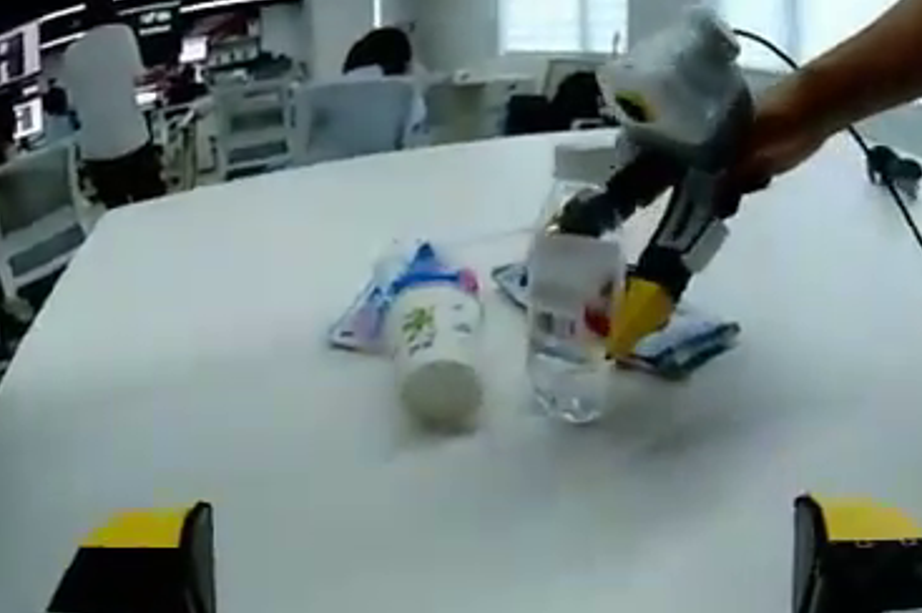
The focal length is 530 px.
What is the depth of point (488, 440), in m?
0.326
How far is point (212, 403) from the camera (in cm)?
35.7
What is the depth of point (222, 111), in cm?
285.0
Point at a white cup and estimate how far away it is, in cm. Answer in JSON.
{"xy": [430, 322], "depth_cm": 34.9}
